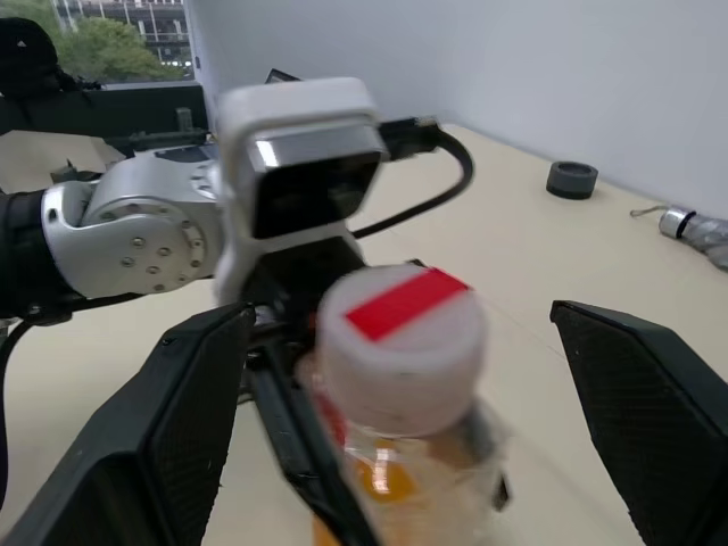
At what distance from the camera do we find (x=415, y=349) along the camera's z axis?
10.2 centimetres

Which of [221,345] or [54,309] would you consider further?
[54,309]

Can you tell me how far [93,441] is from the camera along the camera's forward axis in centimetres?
5.8

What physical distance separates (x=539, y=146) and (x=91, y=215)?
742 millimetres

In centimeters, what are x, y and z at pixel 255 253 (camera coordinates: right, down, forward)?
(-4.0, -0.7, 17.1)

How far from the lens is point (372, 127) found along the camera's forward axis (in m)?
0.14

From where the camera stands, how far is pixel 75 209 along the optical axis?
21.2 cm

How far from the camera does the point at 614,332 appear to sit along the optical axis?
0.08 m

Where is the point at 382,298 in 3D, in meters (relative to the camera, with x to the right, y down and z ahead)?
(0.006, 0.007, 0.114)

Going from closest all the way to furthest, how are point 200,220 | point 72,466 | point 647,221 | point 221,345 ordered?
point 72,466 < point 221,345 < point 200,220 < point 647,221

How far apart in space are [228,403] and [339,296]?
1.68 inches

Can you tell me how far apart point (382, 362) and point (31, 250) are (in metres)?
0.19

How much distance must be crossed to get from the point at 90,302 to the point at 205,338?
7.53 inches

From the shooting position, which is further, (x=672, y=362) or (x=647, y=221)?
(x=647, y=221)

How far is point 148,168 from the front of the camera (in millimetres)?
220

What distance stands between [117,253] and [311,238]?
100 millimetres

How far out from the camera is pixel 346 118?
13.6 cm

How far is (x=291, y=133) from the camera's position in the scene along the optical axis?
5.14 inches

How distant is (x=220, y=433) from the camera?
0.261 ft

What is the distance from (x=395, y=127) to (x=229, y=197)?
0.06m

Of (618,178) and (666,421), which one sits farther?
(618,178)

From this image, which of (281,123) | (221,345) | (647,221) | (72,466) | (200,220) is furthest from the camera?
(647,221)

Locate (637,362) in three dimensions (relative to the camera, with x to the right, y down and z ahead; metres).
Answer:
(0.046, 0.015, 0.073)
